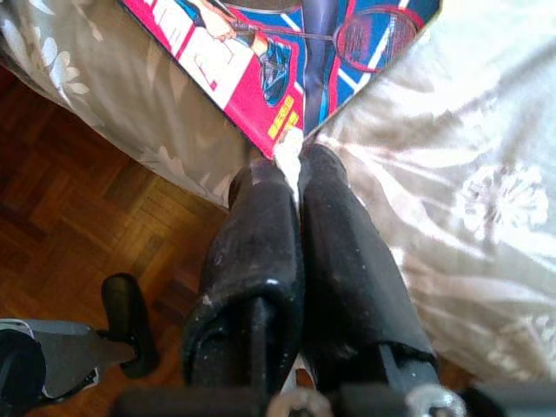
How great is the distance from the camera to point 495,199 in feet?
0.771

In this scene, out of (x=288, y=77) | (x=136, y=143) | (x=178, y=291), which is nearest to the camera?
(x=288, y=77)

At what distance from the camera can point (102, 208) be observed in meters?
0.693

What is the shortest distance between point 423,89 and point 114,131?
0.233 meters

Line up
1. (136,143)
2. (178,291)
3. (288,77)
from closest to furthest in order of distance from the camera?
(288,77), (136,143), (178,291)

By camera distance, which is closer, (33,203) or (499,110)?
(499,110)

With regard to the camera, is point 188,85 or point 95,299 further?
point 95,299

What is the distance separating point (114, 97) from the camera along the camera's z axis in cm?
25.2

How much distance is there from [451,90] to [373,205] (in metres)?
0.092

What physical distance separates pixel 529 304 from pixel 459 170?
0.106 m

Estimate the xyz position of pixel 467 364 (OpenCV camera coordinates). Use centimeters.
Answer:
(14.8, 12.3, 26.7)

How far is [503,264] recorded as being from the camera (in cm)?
23.7

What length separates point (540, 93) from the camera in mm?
232

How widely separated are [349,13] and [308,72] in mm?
44

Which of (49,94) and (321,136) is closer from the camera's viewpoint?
(321,136)

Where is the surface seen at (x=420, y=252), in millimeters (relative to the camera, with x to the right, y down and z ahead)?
(100, 33, 243)

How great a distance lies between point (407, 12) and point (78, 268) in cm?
71.8

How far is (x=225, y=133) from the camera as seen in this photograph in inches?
9.37

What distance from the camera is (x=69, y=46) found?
24.6 cm

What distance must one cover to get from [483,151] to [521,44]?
75 millimetres

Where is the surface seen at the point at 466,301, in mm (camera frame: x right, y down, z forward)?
(138, 70, 250)

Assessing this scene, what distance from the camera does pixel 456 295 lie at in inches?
9.84

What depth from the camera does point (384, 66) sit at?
22.4cm
